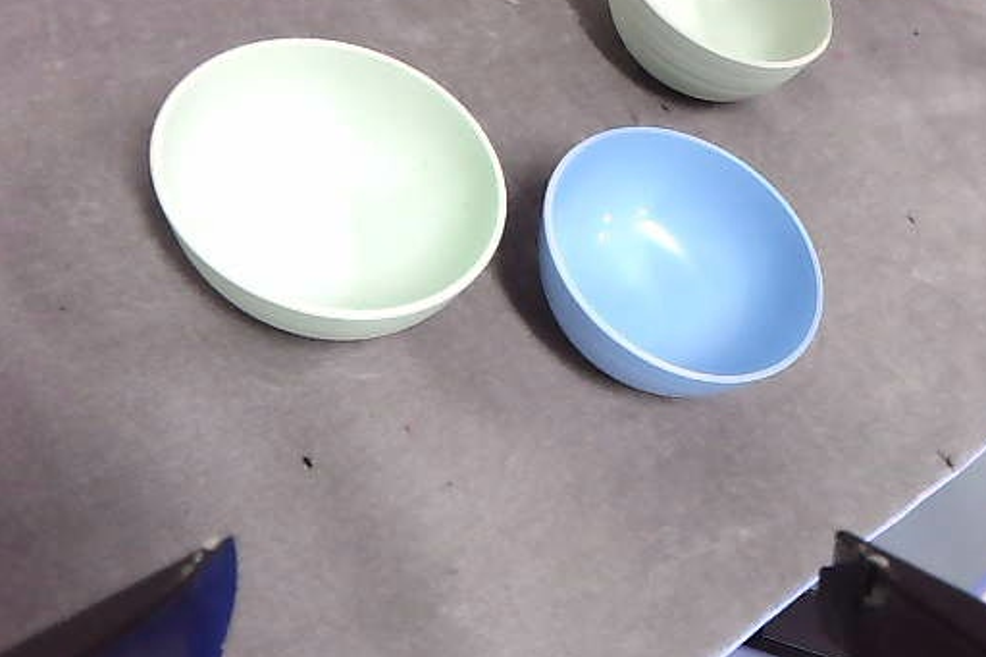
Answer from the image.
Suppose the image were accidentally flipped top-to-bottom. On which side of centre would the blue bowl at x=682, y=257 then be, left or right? right
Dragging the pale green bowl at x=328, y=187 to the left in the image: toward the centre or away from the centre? away from the centre
